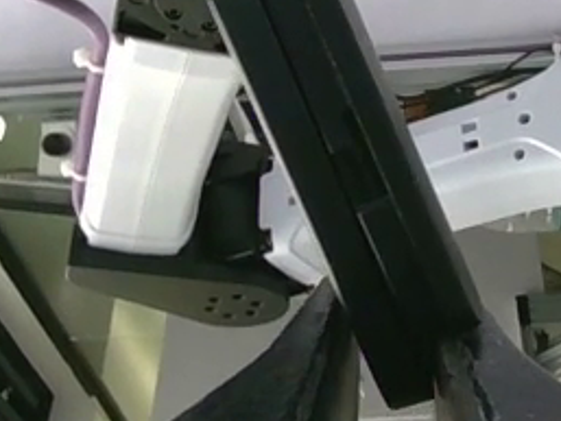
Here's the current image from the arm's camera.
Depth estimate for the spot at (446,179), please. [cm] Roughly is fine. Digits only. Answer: 47
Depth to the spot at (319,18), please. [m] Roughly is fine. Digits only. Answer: 0.10
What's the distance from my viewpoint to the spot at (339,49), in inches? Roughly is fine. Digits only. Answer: 4
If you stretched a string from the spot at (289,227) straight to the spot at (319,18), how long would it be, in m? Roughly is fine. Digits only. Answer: 0.40
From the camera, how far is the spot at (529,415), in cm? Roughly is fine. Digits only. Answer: 8
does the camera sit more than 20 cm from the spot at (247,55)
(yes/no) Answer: No
